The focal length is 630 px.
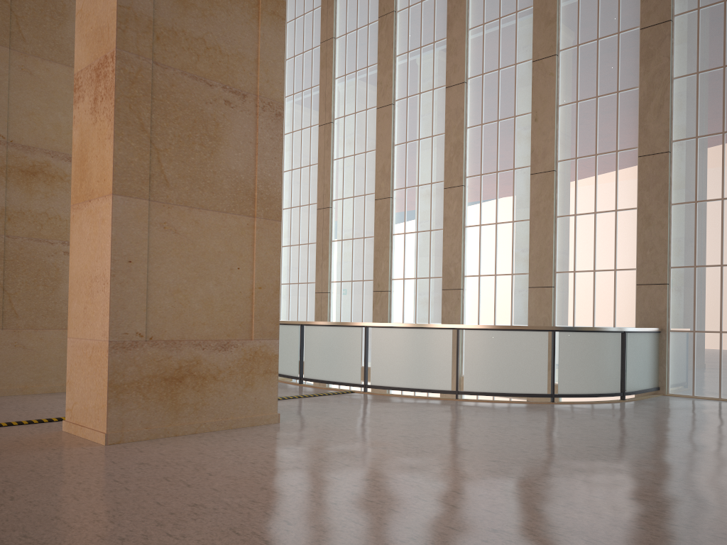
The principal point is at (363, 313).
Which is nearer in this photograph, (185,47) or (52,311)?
(185,47)

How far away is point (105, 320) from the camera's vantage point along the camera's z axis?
350 inches

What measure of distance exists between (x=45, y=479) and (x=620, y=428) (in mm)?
9001

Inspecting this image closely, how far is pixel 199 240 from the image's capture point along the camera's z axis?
9871 millimetres

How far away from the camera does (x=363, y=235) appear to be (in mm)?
24528

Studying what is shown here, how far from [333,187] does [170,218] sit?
1682cm

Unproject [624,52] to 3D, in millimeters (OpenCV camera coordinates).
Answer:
(7324, -7325, 17636)

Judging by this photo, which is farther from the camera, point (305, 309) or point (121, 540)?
point (305, 309)

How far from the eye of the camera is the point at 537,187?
19.3 m

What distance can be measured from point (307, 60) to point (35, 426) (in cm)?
2149

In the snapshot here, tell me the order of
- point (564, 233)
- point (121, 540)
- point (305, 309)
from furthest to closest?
point (305, 309), point (564, 233), point (121, 540)

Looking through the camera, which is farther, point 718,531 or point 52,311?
point 52,311

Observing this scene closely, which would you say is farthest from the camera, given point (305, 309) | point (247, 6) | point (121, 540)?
point (305, 309)

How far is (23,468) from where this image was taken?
7351 millimetres

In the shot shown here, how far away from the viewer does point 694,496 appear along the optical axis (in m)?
6.72

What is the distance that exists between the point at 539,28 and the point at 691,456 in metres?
15.1

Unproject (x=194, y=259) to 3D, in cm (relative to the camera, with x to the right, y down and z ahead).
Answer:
(-263, -85, 981)

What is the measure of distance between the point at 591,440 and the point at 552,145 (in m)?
11.7

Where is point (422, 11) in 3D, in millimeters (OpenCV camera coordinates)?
(2147, -10944, 22758)

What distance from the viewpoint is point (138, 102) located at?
9.09m

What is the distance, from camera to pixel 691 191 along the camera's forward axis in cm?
1633

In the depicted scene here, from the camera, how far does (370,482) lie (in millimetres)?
7051

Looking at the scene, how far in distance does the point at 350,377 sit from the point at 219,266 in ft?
22.0
